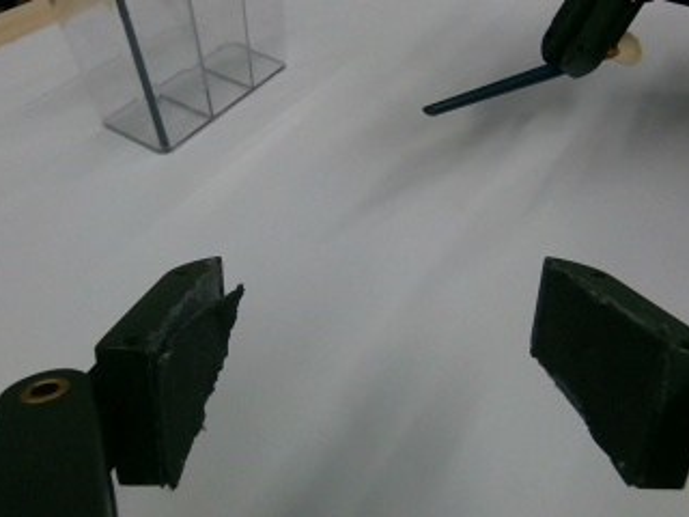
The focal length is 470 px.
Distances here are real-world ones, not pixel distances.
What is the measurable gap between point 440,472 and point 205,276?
0.430 feet

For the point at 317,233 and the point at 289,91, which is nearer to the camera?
the point at 317,233

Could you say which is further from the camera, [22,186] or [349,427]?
[22,186]

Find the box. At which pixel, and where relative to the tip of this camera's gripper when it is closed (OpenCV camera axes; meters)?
(190, 65), offset (-0.097, -0.117, 0.151)

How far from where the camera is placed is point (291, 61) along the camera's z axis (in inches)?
13.82

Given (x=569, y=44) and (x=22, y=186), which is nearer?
(x=569, y=44)

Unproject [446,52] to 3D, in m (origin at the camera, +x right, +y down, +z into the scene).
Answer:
(0.081, -0.163, 0.368)

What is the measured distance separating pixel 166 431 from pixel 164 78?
23.5 cm

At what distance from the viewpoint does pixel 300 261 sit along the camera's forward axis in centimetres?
23.4

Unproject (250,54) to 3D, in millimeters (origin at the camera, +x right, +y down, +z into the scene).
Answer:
(-62, -133, 303)

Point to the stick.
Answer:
(491, 89)

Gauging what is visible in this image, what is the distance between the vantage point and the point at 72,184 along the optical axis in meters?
0.261

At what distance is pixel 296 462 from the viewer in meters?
0.175

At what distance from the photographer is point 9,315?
0.682ft

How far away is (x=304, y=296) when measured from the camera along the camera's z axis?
0.222 meters

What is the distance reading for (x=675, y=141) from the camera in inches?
12.25

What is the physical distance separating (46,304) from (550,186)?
276mm

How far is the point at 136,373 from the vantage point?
6.6 cm
